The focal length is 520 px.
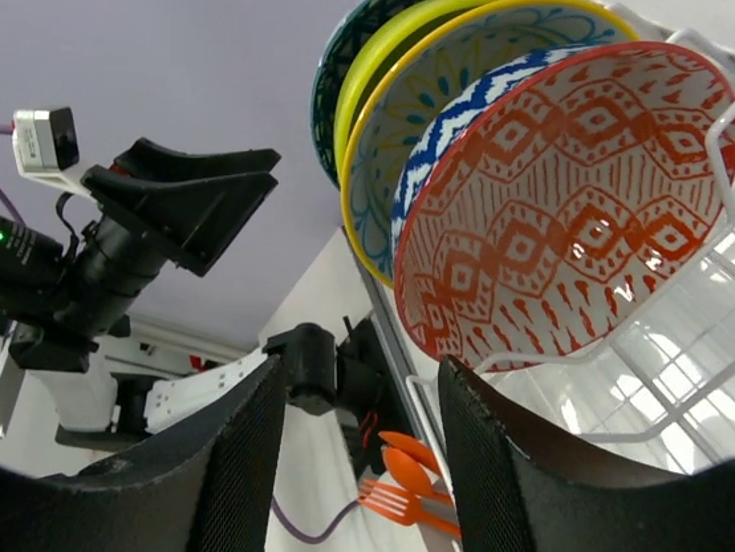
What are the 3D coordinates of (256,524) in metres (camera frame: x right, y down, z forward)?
(-0.022, 0.049, 0.102)

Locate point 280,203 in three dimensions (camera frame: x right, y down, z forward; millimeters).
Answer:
(-131, -109, 790)

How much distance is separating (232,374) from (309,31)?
42.4 cm

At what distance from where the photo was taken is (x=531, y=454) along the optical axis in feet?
0.259

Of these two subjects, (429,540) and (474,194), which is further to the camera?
(429,540)

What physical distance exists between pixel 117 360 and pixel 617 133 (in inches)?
31.84

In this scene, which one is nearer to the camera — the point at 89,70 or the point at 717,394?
the point at 717,394

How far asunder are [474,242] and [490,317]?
31mm

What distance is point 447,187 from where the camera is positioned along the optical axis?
197 mm

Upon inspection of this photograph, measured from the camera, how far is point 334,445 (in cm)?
67.8

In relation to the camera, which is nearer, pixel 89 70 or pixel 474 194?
pixel 474 194

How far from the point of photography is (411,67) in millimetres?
174

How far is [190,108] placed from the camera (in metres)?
0.665

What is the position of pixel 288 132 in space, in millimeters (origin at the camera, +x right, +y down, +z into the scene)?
(-108, -198, 721)

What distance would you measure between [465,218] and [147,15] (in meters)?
0.548

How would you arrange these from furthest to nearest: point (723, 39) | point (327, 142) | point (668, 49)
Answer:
point (723, 39), point (327, 142), point (668, 49)

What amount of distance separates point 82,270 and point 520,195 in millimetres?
346

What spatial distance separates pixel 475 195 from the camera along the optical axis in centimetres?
20.5

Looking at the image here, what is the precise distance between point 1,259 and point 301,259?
0.521 metres

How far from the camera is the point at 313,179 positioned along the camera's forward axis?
77.7cm

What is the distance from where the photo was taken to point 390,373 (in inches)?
24.64

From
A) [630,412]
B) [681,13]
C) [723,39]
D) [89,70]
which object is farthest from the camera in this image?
[89,70]

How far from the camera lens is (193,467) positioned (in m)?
0.071
